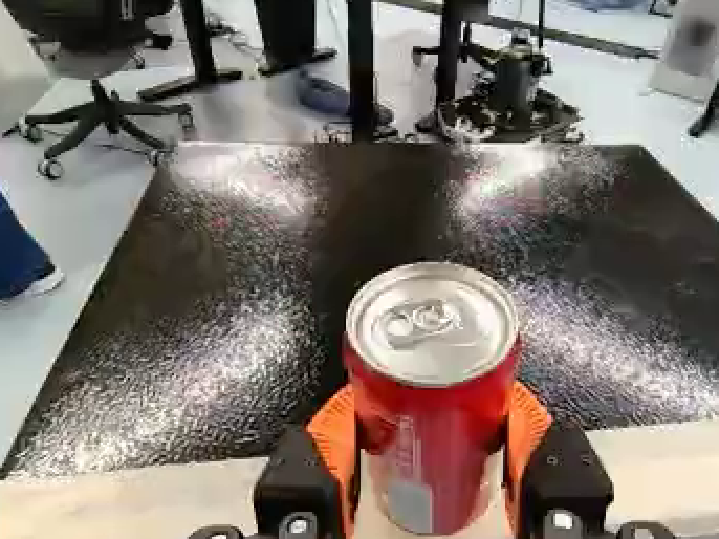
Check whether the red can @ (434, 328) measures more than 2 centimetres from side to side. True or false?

true

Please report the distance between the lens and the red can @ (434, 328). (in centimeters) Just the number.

15.6

